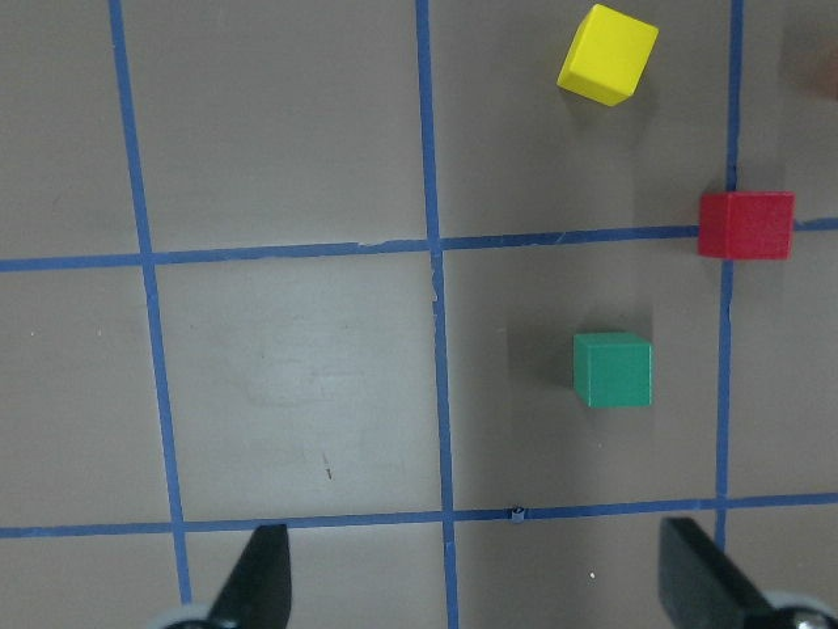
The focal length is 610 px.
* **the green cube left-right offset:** right 13.0cm
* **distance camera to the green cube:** 46.4cm
